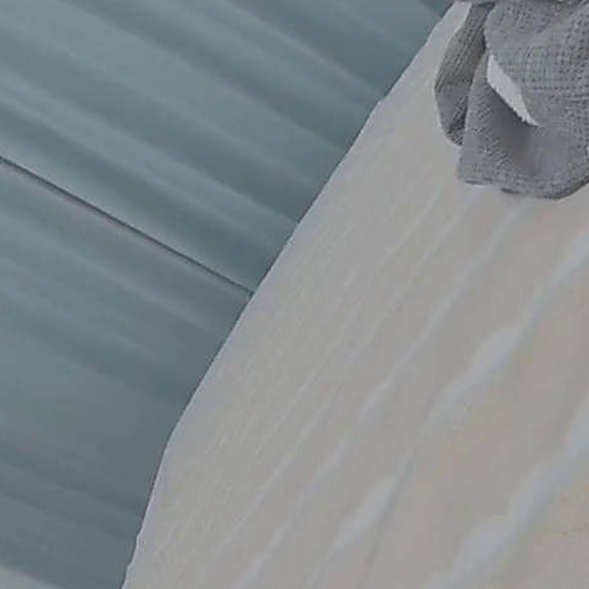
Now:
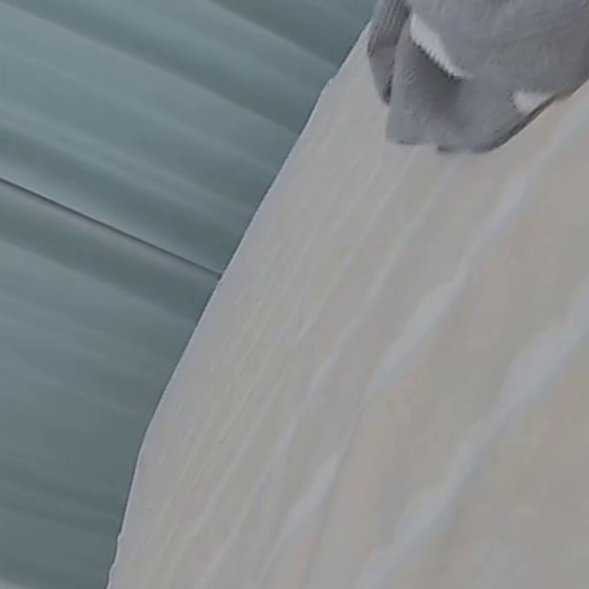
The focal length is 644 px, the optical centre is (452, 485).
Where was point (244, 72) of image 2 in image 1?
[293, 89]
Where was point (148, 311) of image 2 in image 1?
[175, 311]
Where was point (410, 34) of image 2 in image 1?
[486, 78]
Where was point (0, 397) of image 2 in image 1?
[28, 389]
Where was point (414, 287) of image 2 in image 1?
[477, 324]
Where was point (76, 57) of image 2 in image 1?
[129, 62]
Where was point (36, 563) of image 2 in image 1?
[49, 556]
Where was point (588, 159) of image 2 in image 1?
out of view
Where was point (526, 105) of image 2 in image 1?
out of view
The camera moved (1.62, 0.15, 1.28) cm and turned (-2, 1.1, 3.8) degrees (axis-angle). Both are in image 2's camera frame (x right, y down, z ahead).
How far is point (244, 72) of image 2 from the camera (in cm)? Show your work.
Match in image 1: (293, 89)
Lens distortion: too large to triangulate
Depth by eye ≈ 118.4 cm
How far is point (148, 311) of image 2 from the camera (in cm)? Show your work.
Match in image 1: (175, 311)
Lens distortion: too large to triangulate
Depth by eye ≈ 155.7 cm
